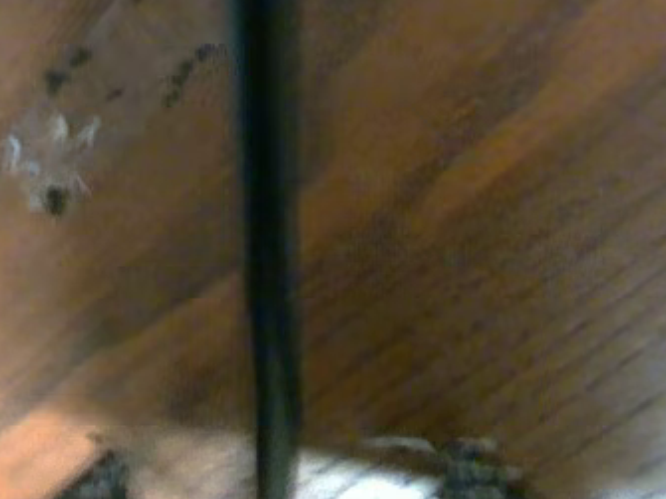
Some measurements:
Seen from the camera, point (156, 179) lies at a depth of 95 millimetres.
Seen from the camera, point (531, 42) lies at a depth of 83 millimetres.
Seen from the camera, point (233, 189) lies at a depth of 94 millimetres.
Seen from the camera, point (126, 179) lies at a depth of 96 millimetres.
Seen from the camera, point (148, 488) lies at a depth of 108 millimetres.
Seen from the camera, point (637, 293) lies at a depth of 88 millimetres.
